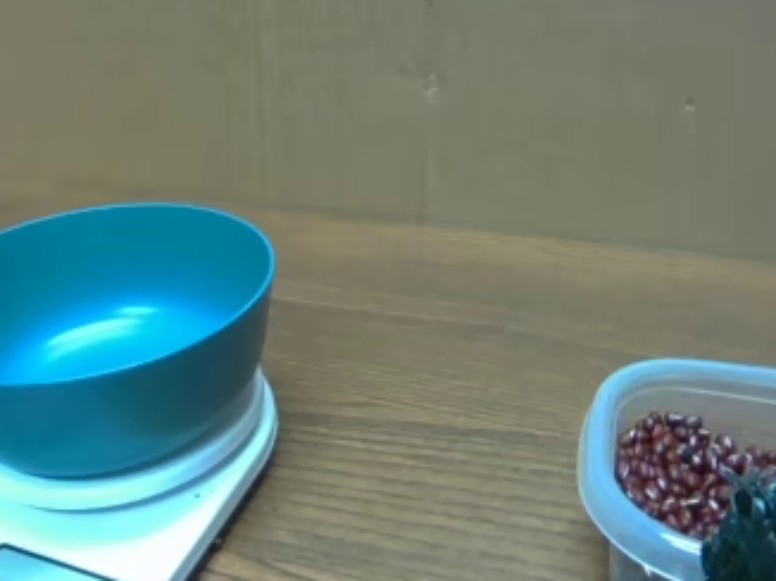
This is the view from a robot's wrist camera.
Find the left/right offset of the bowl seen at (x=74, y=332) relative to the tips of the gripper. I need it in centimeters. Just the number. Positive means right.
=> -14.9
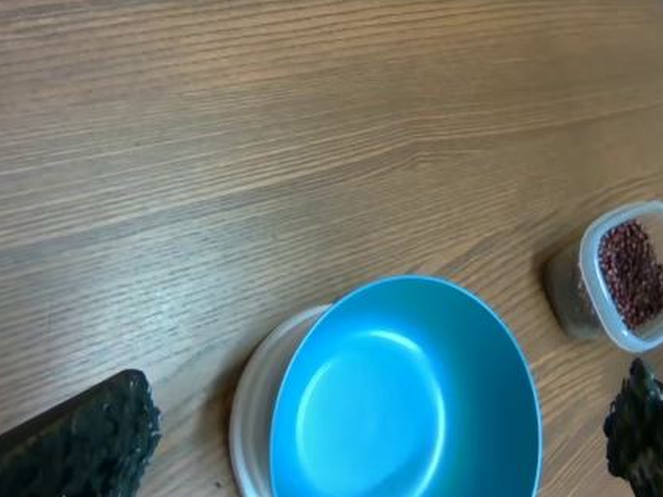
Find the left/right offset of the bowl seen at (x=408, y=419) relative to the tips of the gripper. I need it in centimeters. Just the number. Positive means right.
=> 1.0
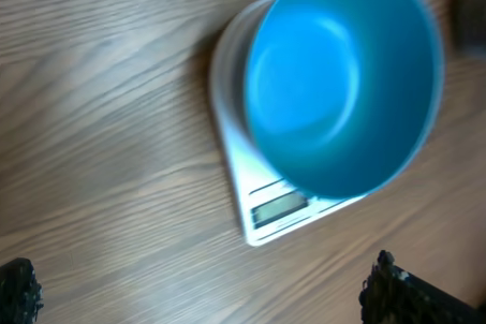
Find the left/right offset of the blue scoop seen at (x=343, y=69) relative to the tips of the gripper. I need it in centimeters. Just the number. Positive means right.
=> 12.4
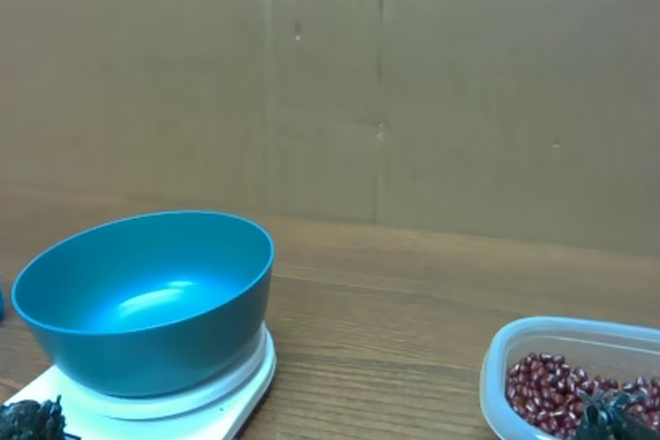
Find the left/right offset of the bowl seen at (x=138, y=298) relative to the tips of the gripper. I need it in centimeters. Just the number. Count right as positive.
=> -14.9
